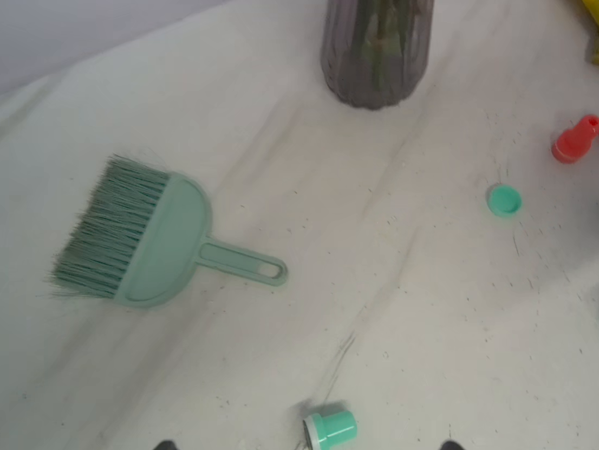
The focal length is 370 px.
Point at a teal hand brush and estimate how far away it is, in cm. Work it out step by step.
Position in the image: (135, 250)
Endpoints: (80, 221), (283, 282)
Apparent size = sqrt((283 - 80)^2 + (282 - 221)^2) = 212 px
Physical size: about 19.0 cm
Depth = focal length * physical size / apparent size = 370 * 19.0 / 212 = 33.2 cm
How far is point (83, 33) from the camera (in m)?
0.405
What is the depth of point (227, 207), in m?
0.336
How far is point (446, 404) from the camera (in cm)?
27.2
